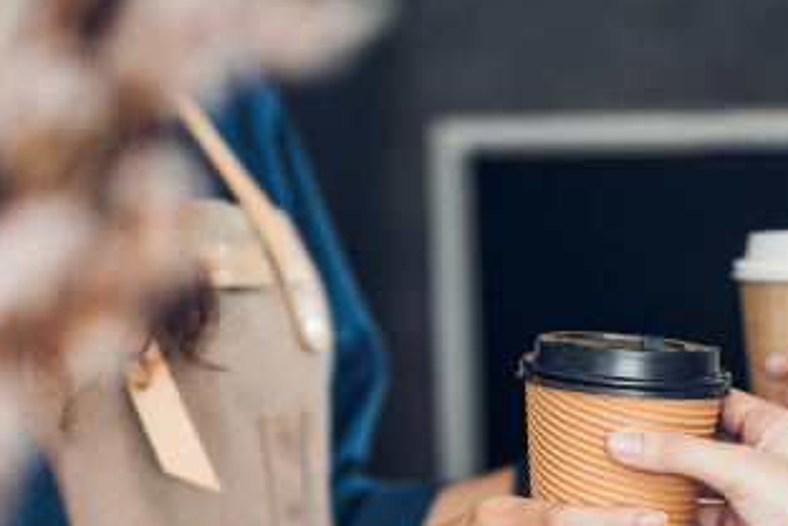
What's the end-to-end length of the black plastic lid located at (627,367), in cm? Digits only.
9.1
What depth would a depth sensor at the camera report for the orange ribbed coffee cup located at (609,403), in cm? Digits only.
101.0
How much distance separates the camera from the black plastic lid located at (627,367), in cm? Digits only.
100.9
